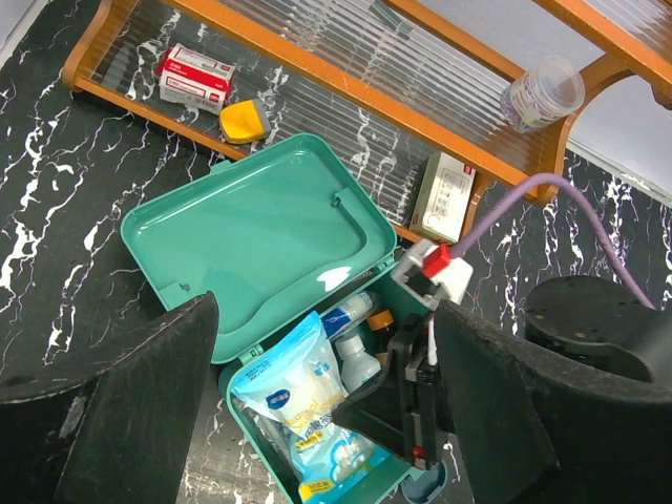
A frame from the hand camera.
<question>Which is physically smaller: the plastic cup, or the lid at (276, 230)?
A) the lid
B) the plastic cup</question>
<answer>B</answer>
<question>To reach the plastic cup, which vertical direction in the picture must the lid travel?
A) down
B) up</question>
<answer>B</answer>
<question>Is the red-white box at (194, 79) too wide to be grasped by fingers that can open only to 5.8 cm?
A) No
B) Yes</question>
<answer>B</answer>
<question>I'm trying to figure out the layout here. Is the red-white box at (194, 79) on the left or the right of the plastic cup in the photo?
A) left
B) right</question>
<answer>A</answer>
<question>Taking the plastic cup as reference, does the lid lie to the right or left of it in the picture?
A) left
B) right</question>
<answer>A</answer>
